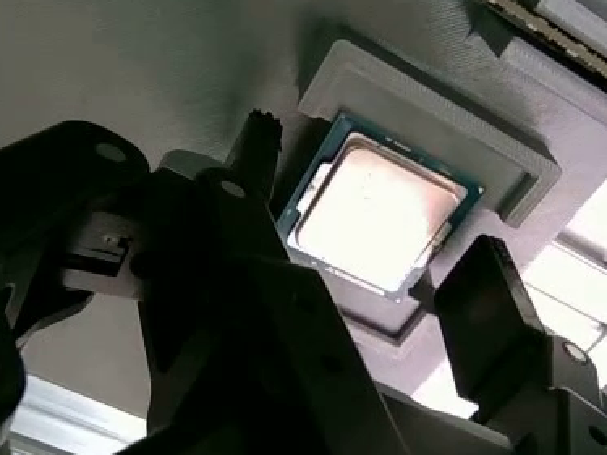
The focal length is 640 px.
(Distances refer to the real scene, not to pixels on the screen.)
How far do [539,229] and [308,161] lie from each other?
0.061m

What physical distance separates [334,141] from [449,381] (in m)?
0.094

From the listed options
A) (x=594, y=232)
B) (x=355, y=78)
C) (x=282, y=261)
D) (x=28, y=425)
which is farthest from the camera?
(x=28, y=425)

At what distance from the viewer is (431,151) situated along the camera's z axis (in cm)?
14.2

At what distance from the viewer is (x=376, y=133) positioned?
0.139m

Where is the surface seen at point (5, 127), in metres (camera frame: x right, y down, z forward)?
(-0.071, -0.024, 0.154)

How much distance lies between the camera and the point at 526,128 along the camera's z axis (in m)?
0.146

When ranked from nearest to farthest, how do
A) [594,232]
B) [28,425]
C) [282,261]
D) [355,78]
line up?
[282,261] < [355,78] < [594,232] < [28,425]

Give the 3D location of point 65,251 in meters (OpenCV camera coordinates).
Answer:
(-0.037, 0.004, 0.102)

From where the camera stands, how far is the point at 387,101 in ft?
0.445

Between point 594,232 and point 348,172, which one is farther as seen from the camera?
point 594,232

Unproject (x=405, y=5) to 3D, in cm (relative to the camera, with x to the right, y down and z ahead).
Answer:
(2.1, -4.6, 13.5)

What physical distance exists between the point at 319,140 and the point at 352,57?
1.00 inches

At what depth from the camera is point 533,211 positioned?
157 millimetres

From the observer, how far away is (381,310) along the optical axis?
0.541 feet

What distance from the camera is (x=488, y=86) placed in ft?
0.465

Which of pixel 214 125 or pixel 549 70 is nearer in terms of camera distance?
pixel 549 70

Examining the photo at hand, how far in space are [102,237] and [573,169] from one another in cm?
10.9

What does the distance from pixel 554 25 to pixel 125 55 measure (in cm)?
8.9

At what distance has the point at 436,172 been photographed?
141mm

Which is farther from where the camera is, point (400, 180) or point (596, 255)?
point (596, 255)

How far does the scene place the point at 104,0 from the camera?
0.138 meters

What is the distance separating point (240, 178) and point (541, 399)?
0.065 m
